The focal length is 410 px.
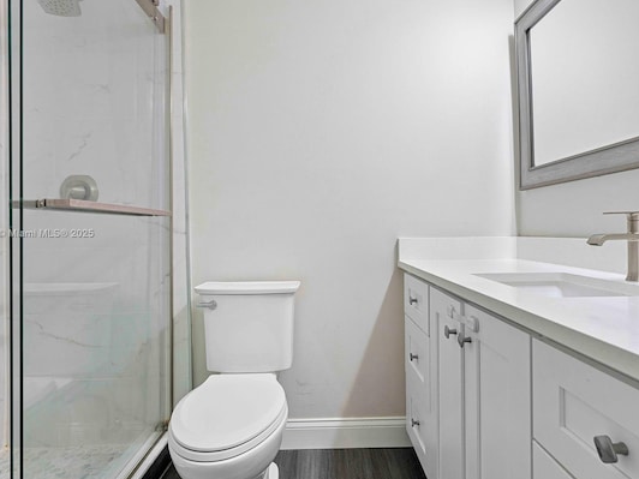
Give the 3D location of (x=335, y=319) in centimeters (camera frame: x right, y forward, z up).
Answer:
(7, 186, -36)

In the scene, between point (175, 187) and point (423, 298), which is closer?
point (423, 298)

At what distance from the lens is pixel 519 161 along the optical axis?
185 cm

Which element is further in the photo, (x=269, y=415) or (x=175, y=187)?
(x=175, y=187)

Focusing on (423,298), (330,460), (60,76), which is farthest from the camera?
(330,460)

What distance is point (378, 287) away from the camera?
6.10 feet

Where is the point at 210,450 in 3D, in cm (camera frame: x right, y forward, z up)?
(-29, 111, -56)

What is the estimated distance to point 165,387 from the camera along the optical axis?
5.74 feet

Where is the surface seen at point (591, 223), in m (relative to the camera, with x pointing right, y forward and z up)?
(0.96, 1.43, 0.06)

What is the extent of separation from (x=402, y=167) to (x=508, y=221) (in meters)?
0.55

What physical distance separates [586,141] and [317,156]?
104cm

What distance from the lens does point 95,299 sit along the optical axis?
1282 mm

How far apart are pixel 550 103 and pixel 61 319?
1.86 m

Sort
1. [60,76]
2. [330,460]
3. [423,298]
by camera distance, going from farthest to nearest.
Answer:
[330,460] → [423,298] → [60,76]

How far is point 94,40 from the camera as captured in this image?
4.18ft

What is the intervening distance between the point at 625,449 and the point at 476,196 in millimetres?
1468

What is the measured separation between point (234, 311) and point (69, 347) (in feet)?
2.04

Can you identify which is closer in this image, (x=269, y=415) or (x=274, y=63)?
(x=269, y=415)

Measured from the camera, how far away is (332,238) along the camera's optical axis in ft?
6.07

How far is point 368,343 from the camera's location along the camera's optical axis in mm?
1865

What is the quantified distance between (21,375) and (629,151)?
172cm

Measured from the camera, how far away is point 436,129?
6.08 feet

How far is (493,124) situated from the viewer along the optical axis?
1866mm
